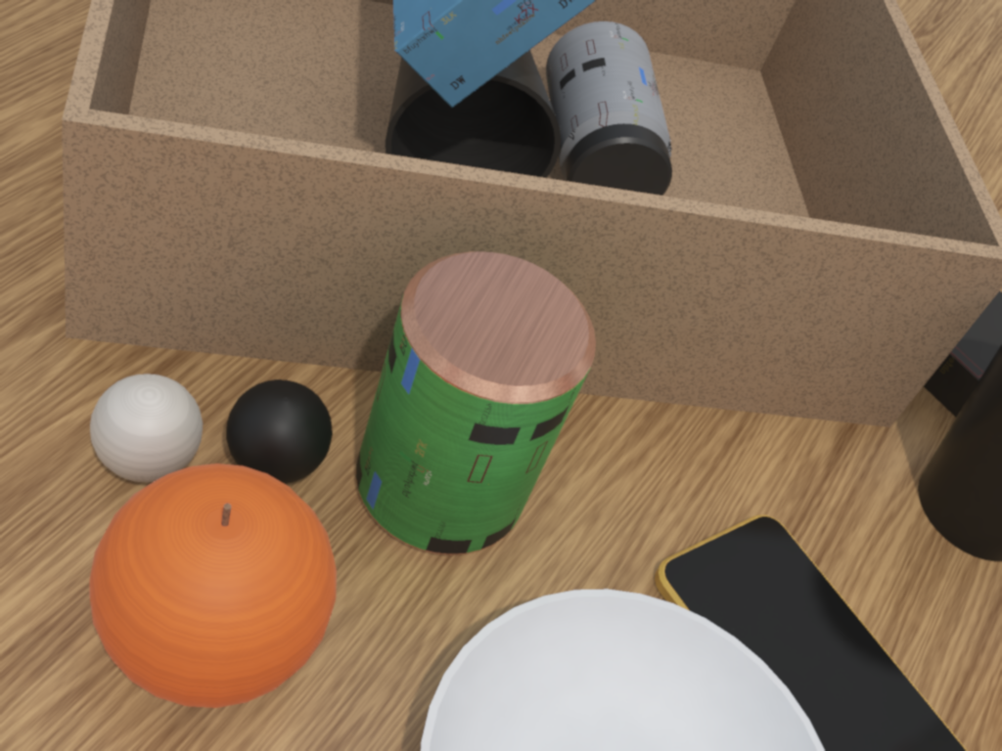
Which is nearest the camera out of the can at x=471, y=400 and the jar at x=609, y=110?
the can
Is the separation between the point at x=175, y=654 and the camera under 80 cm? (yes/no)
yes
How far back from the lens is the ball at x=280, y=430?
47.9 cm
